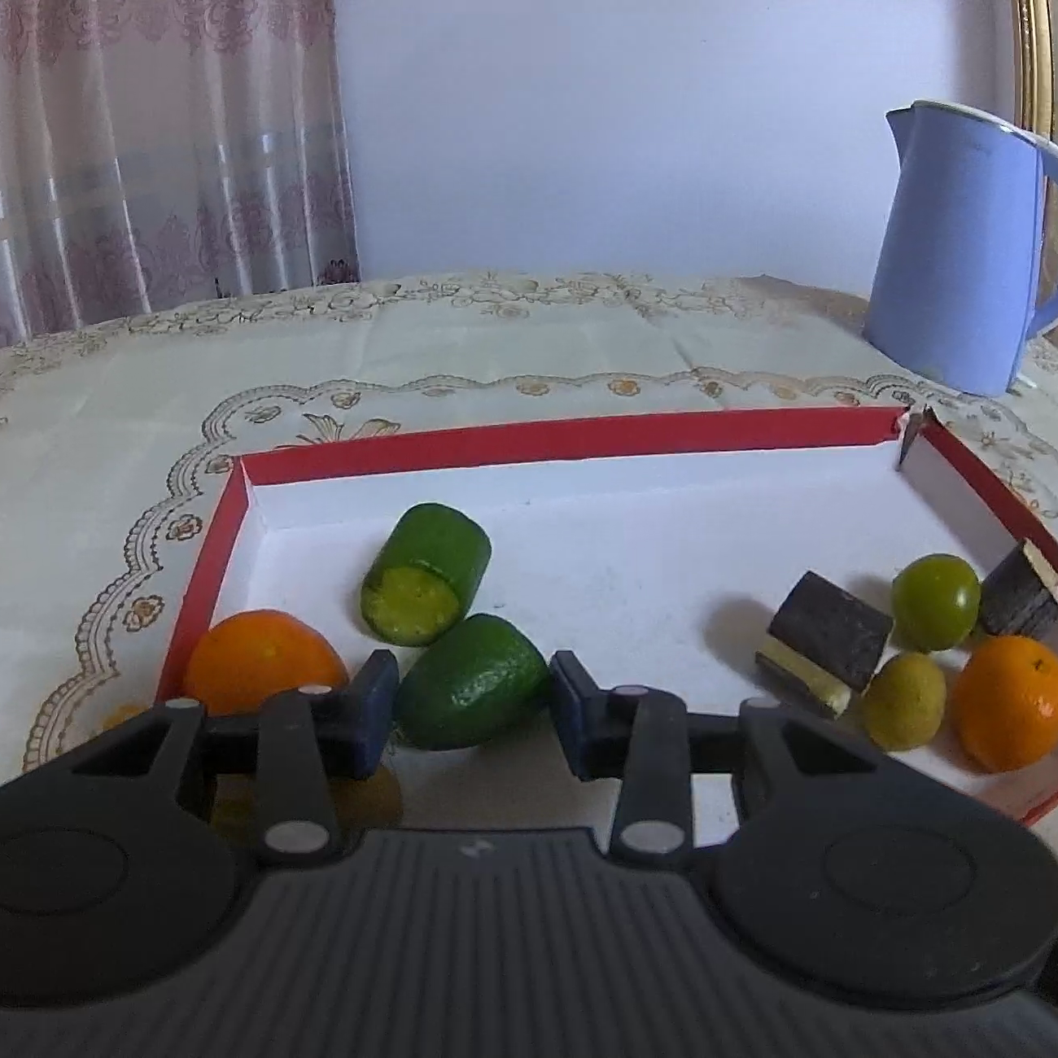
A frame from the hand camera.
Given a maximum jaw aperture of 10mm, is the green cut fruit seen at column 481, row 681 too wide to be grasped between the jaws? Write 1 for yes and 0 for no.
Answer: 1
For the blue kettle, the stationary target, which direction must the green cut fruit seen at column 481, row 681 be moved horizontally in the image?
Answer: right
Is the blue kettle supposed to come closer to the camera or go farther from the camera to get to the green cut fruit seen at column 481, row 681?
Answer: closer
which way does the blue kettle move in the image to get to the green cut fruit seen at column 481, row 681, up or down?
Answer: down
